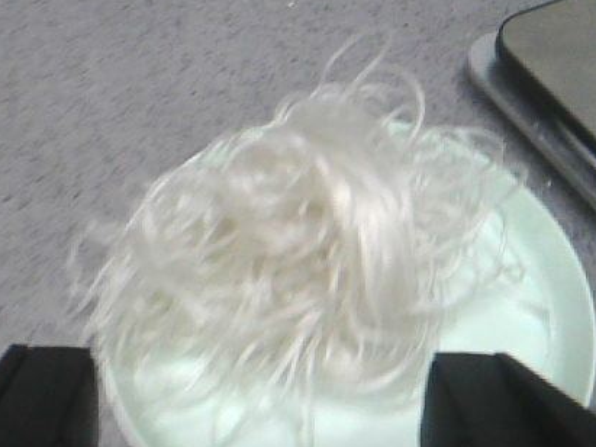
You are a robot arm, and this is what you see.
The distance from the camera to the spot at pixel (74,116) is 36cm.
The spot at pixel (39,173) and the spot at pixel (392,302) sit about 20cm from each other.
The depth of the spot at pixel (293,389) is 26cm.
In camera coordinates, the spot at pixel (560,196) has a depth of 33cm.
Of the spot at pixel (315,251) and the spot at pixel (39,173), the one nearer the lens is the spot at pixel (315,251).
The spot at pixel (392,302) has a depth from the camera of 21cm.
